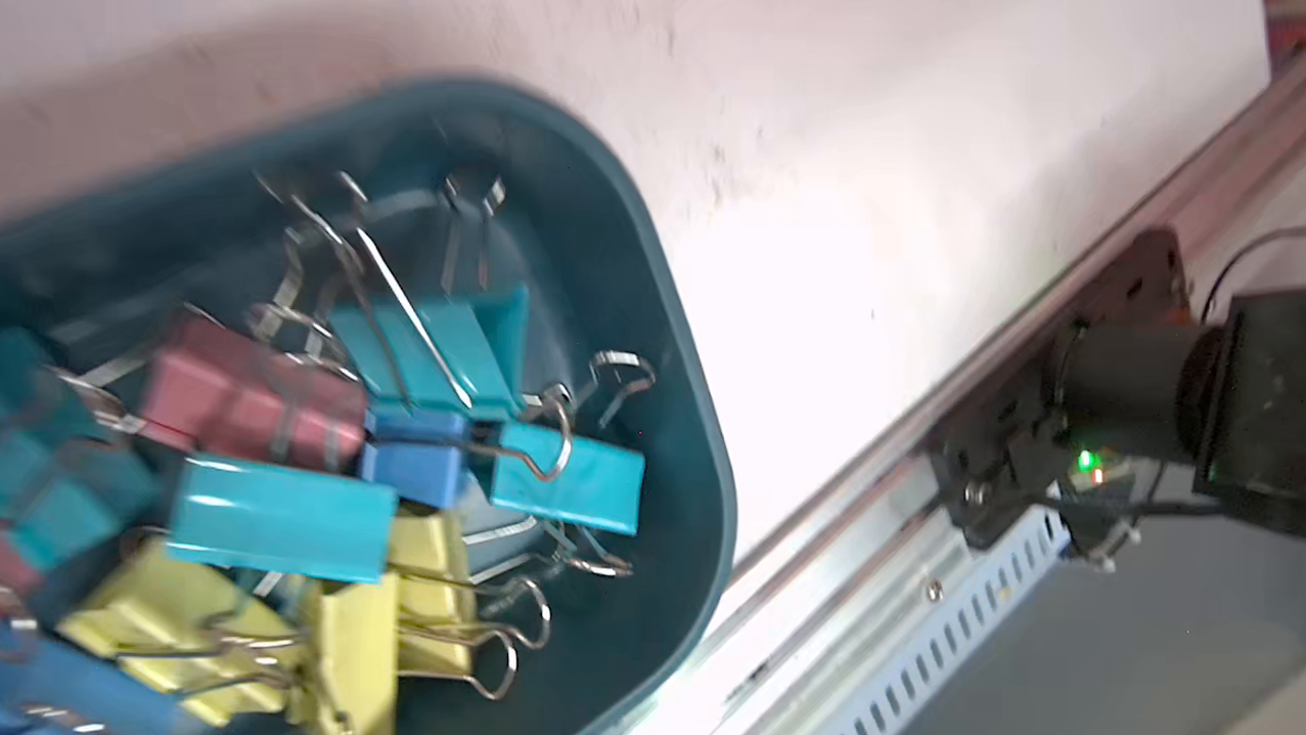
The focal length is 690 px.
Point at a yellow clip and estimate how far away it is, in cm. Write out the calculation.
Location: (149, 613)
Endpoints: (104, 582), (288, 692)
Apparent size = sqrt((288 - 104)^2 + (692 - 582)^2) = 214 px
True size ≈ 5.5 cm
Depth = focal length * true size / apparent size = 690 * 5.5 / 214 = 17.7 cm
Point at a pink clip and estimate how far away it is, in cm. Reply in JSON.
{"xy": [237, 400], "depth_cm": 18.2}
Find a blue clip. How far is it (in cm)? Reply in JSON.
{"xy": [258, 515], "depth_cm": 17.1}
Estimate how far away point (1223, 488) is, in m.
0.266
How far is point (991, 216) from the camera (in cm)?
32.4
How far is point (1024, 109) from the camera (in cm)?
32.4
